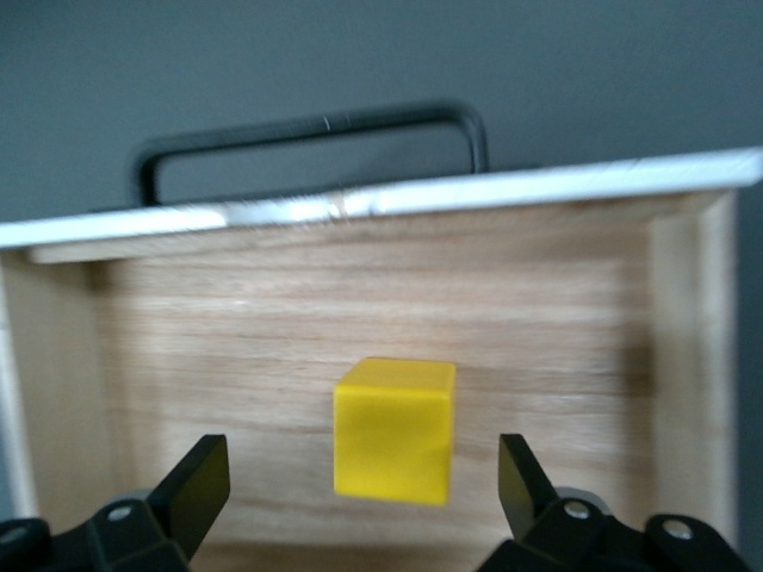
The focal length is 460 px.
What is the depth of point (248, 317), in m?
0.250
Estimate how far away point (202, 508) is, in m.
0.130
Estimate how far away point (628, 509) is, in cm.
23.2
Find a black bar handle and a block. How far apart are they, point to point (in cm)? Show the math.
Black bar handle: at (457, 113), depth ≈ 19.0 cm
Block: at (394, 404), depth ≈ 17.4 cm
Gap in the image plane ≈ 11.9 cm
Depth gap = 19.0 − 17.4 = 1.6 cm
Distance = √(gap in the image plane² + depth gap²) = √(11.9² + 1.6²) = 12.0 cm
